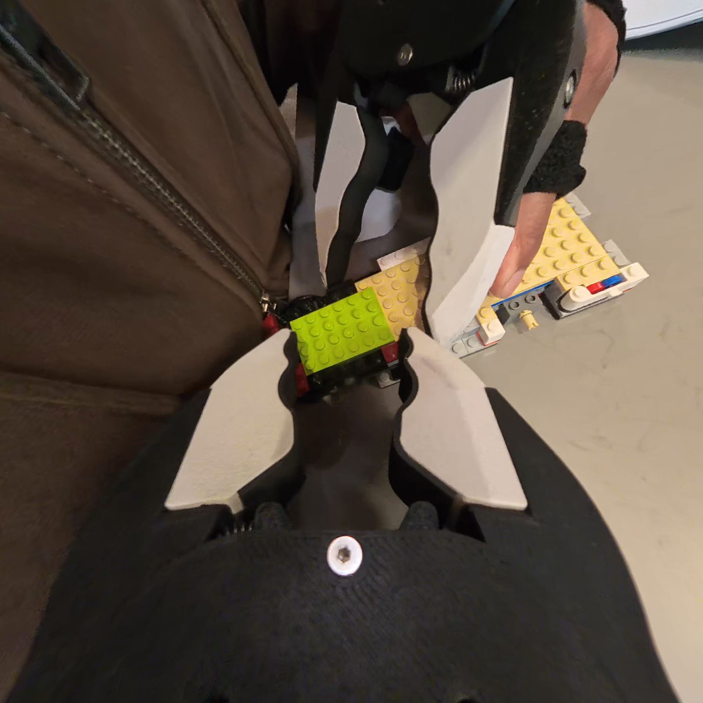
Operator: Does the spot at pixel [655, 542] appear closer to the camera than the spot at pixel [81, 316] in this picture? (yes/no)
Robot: no
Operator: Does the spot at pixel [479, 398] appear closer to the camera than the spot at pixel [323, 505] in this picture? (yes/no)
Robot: yes
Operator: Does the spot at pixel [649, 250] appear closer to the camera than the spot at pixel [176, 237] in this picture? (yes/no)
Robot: no
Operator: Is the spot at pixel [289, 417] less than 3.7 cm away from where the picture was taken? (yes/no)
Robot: no
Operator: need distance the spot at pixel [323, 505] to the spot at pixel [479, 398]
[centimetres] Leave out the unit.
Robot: 10.2
